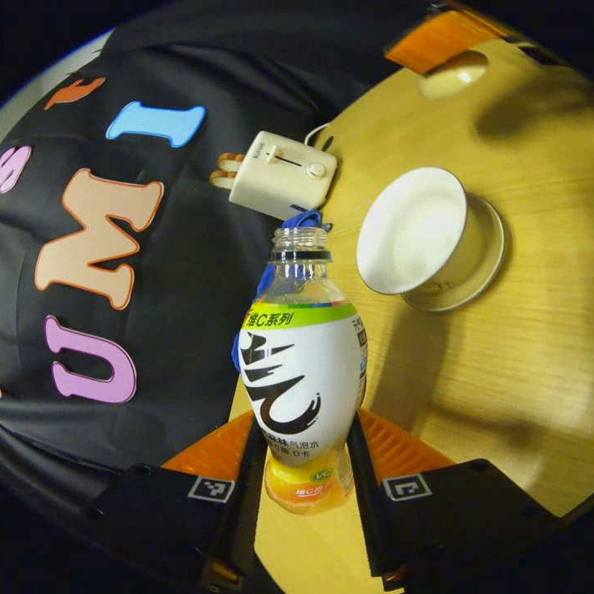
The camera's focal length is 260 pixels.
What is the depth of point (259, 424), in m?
0.105
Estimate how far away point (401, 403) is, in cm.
15.5
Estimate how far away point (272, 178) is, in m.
0.372
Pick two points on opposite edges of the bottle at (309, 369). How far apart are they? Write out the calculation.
True size ≈ 5.1 cm
Endpoints: (242, 376), (366, 364)
Apparent size = √((366 − 242)² + (376 − 364)²) = 125 px
